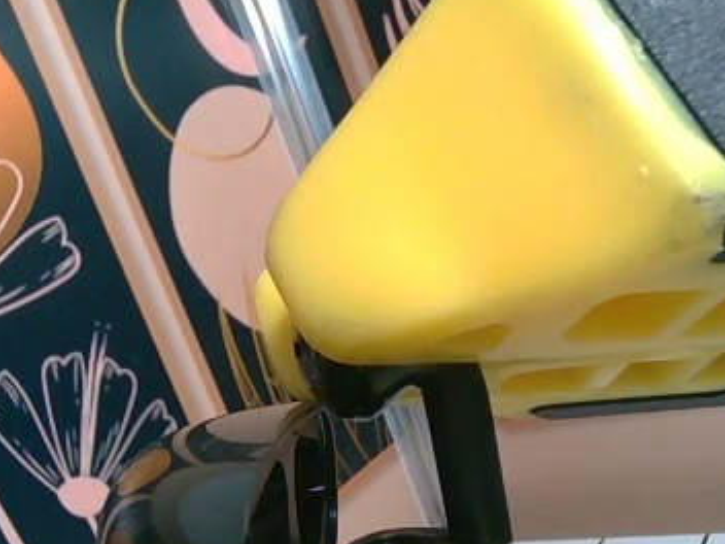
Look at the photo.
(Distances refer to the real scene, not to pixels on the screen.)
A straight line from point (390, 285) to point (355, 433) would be 81.2 centimetres long.
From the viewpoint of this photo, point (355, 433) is 86.2 centimetres away.
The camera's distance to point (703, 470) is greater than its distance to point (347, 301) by 68.5 centimetres.
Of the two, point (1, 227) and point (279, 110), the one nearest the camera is point (1, 227).
